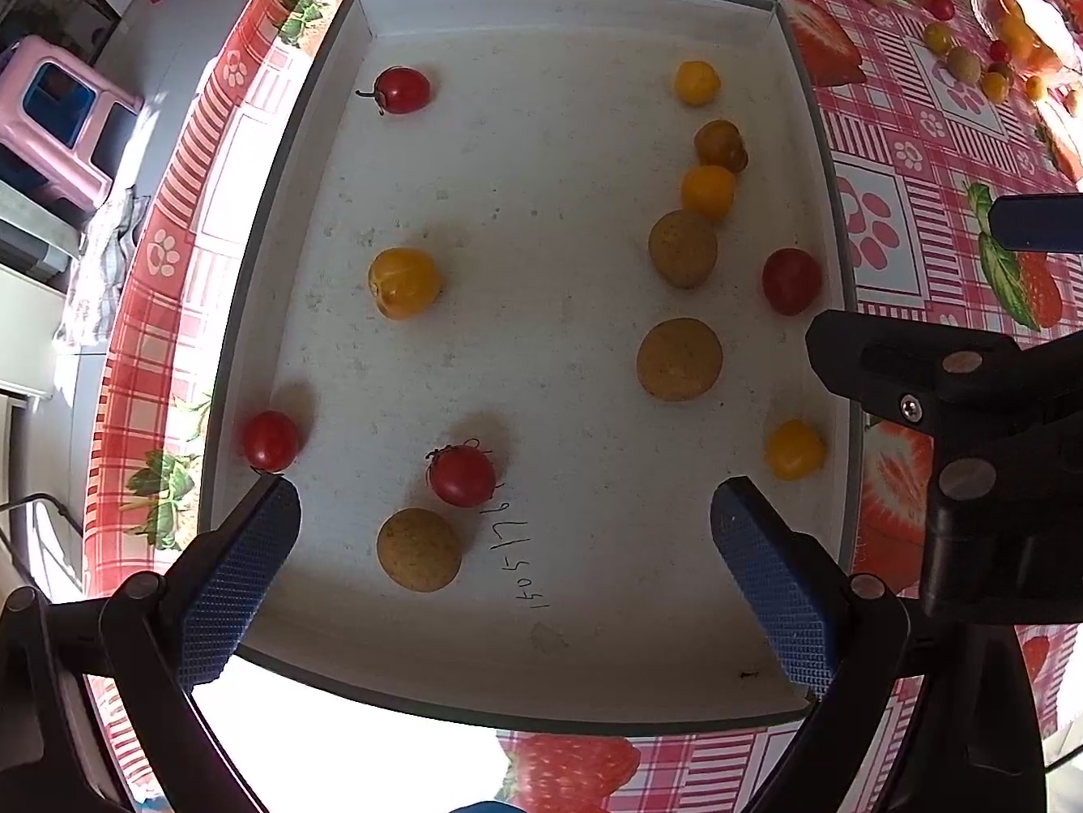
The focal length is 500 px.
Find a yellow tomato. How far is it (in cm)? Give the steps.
Pixel: (402, 274)
Edge pixels: (389, 249), (418, 312)
Span in pixels = sqrt((418 - 389)**2 + (312 - 249)**2) = 69 px
Real span ~ 2.4 cm
Distance = focal length * real span / span in pixels = 500 * 2.4 / 69 = 17.4 cm
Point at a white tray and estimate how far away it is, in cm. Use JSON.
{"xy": [541, 164], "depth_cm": 19.1}
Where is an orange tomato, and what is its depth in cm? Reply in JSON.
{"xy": [708, 190], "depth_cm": 16.3}
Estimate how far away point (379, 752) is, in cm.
14.1
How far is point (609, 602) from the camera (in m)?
0.147
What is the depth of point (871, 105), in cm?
18.7
